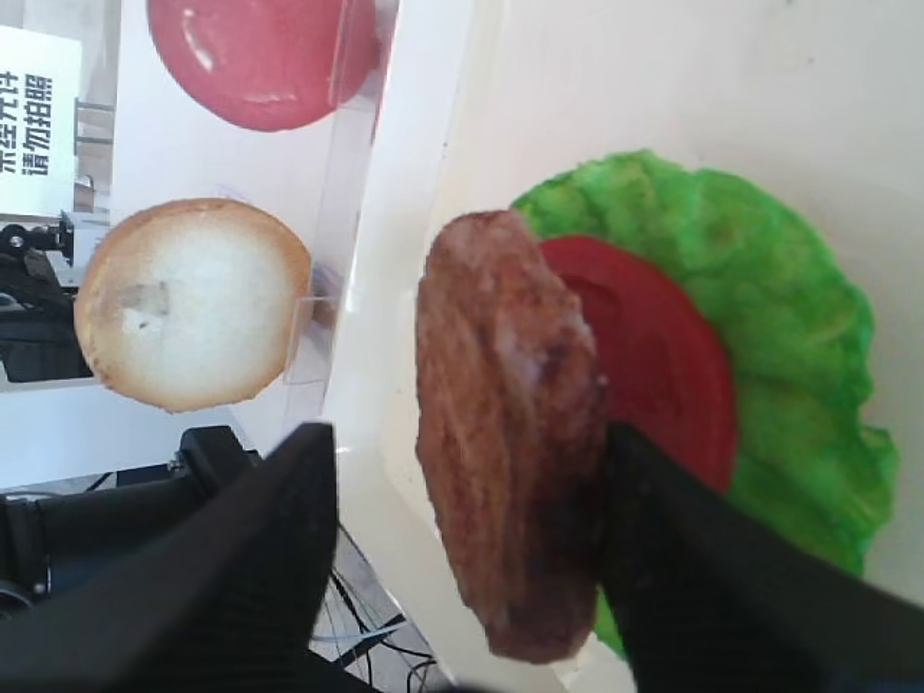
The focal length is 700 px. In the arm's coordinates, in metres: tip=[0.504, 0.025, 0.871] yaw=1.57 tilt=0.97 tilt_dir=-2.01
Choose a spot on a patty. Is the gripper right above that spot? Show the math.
Patty: pixel (506, 433)
Going straight down, the gripper lands at: (476, 465)
Gap right in the image ≈ 0.011 m
Gap up in the image ≈ 0.008 m
Image right, in the arm's axes = (cos(yaw), sin(yaw)) = (cos(1.57), sin(1.57)) = (0.001, 1.000)
Image up, in the arm's axes = (-sin(yaw), cos(yaw)) = (-1.000, 0.001)
Move = gap right × image right + gap up × image up = 0.011 × (0.001, 1.000) + 0.008 × (-1.000, 0.001) = (-0.008, 0.011) m
Target = tip + move = (0.504, 0.025) + (-0.008, 0.011) = (0.496, 0.036) m
Length of the move = √((-0.008)² + 0.011²) = 0.014 m
Lined up (within 0.02 m)? 0.014 < 0.02, so yes
